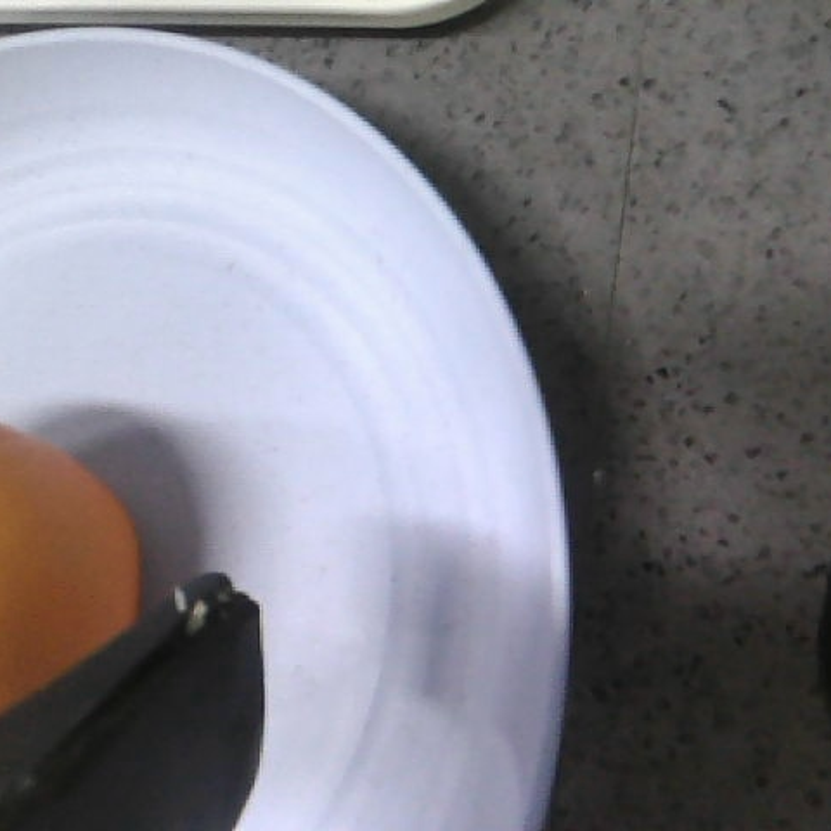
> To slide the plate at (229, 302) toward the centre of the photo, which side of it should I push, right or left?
left
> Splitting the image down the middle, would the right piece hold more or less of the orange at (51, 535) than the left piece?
less
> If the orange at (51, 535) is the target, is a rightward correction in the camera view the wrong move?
yes
